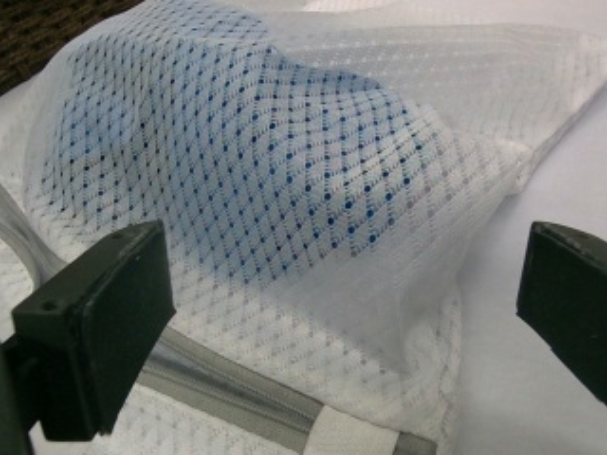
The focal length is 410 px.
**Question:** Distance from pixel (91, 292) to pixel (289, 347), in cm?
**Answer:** roughly 7.8 cm

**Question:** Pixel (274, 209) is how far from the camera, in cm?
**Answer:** roughly 14.2 cm

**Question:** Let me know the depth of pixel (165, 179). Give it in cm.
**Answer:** roughly 16.7 cm

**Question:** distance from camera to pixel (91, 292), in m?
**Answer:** roughly 0.070 m

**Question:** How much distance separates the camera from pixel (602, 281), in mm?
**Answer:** roughly 71 mm

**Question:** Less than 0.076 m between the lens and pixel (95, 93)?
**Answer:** nope

